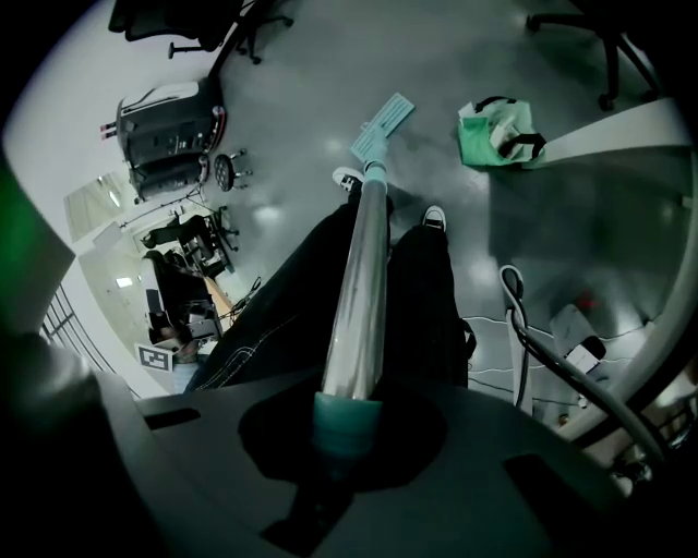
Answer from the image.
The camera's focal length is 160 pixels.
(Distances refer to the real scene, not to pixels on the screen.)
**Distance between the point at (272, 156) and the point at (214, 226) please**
1.734 metres

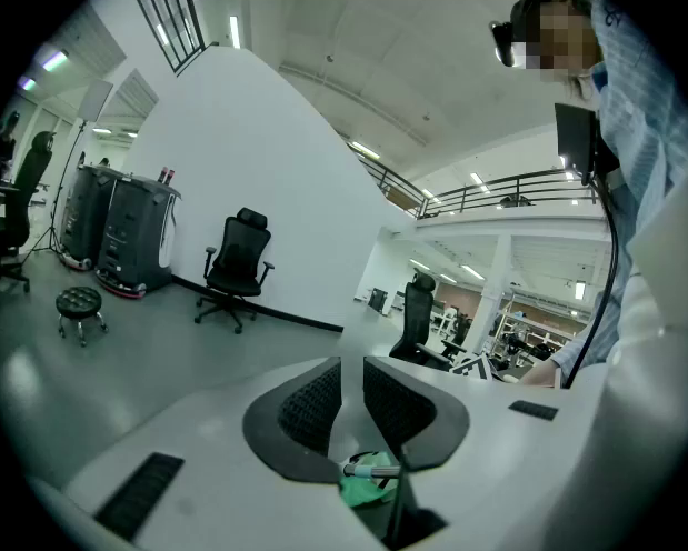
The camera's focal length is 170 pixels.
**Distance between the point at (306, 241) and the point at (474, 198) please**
3.855 metres

